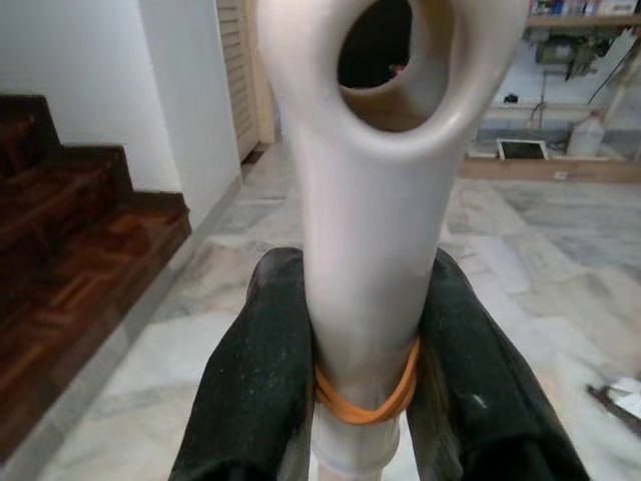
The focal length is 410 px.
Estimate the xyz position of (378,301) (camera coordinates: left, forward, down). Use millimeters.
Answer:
(-8, 63, 10)

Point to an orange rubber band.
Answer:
(362,414)

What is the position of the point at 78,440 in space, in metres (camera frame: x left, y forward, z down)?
(0.540, 0.892, 0.441)

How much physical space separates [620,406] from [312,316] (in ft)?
3.67

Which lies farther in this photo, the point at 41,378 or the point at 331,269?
the point at 41,378

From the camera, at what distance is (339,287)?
0.207 feet

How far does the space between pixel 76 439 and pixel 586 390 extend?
3.842 feet

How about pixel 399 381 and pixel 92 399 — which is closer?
pixel 399 381

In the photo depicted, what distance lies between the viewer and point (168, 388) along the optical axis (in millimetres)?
992

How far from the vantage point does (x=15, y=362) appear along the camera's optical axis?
853 mm

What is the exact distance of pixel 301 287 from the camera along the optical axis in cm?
7.4

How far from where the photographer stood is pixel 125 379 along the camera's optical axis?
101.9 cm

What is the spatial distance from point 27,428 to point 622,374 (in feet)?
4.38

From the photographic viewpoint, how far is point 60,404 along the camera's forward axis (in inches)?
34.48

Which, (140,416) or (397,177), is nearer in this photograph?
(397,177)

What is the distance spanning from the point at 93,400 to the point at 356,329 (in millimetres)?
1119

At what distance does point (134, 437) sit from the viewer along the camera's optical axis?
0.89m

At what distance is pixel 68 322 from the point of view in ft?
3.09
